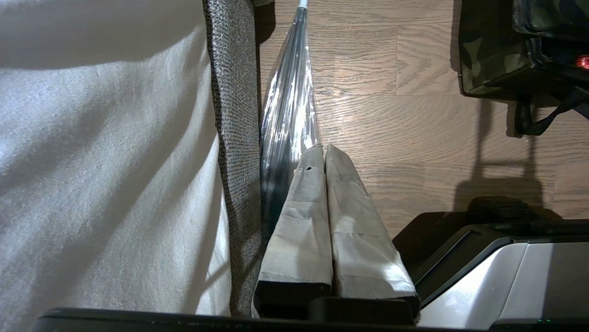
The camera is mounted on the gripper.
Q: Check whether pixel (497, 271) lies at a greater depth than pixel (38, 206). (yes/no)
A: yes
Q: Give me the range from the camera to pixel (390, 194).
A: 62.4 cm
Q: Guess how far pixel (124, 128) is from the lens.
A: 14.9 cm
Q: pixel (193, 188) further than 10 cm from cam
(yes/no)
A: yes
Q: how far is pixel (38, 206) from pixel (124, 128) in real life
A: 5.4 cm
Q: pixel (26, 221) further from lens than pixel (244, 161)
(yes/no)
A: no
